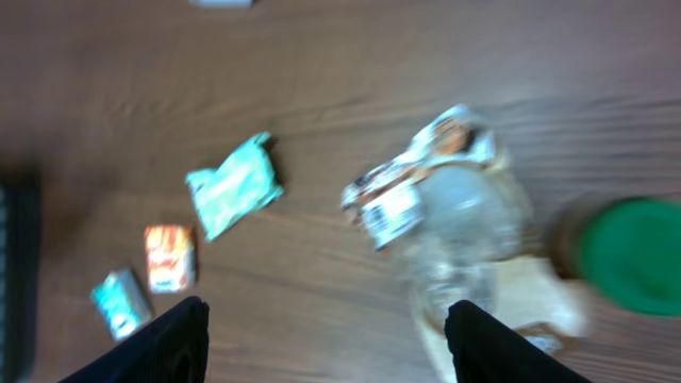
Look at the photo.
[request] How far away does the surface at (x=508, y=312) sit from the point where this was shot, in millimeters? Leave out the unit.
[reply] 278
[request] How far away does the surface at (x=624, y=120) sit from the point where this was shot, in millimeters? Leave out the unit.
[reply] 262
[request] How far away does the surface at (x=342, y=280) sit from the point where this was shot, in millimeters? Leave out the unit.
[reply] 350
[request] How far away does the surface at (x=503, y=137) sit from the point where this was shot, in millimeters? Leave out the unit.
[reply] 293
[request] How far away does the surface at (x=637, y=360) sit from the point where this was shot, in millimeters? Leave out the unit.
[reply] 263
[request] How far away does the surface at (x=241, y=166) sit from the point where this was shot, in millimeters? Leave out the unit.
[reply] 351
